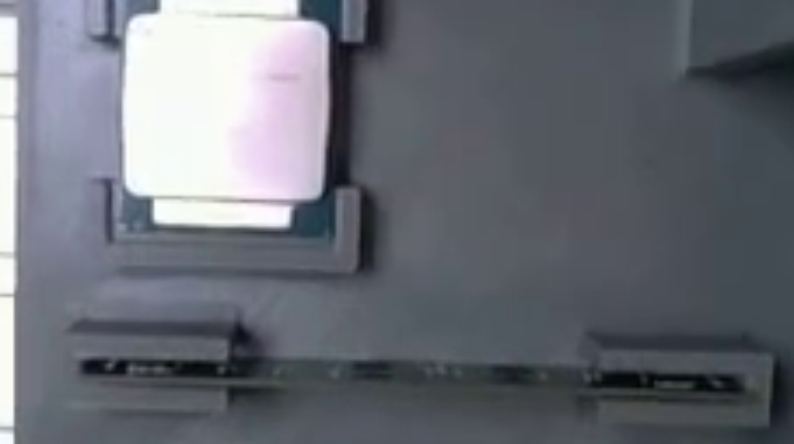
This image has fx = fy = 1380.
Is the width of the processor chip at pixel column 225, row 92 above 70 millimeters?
No.
